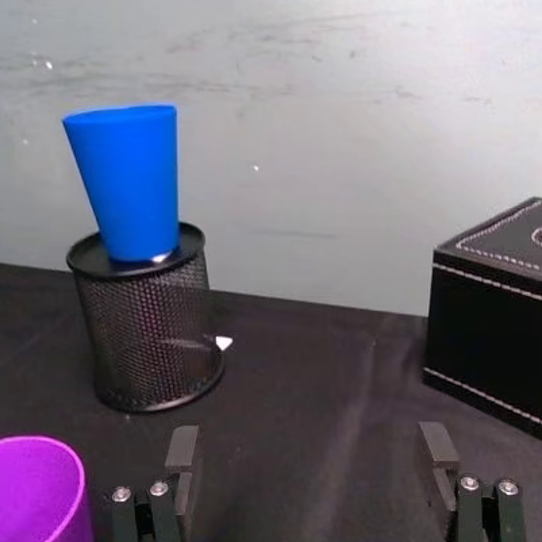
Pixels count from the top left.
the blue cup how wide
(1) 5 centimeters
(2) 3 centimeters
(3) 9 centimeters
(4) 1 centimeter
-> (1) 5 centimeters
Work out how long the blue cup is.
(1) 15 centimeters
(2) 6 centimeters
(3) 25 centimeters
(4) 9 centimeters
-> (4) 9 centimeters
